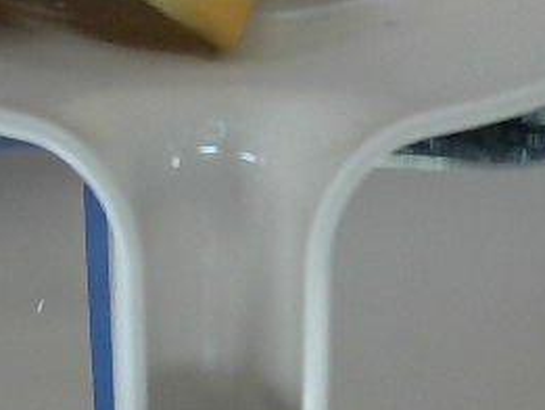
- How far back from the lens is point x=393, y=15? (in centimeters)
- About 19.5 cm.
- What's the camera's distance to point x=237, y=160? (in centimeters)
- About 13.9 cm.
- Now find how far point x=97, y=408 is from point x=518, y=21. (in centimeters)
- About 32.8 cm.
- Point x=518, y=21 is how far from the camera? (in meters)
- About 0.178 m.
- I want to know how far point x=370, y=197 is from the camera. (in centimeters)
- About 43.9 cm.
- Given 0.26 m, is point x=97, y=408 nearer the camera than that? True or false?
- False.
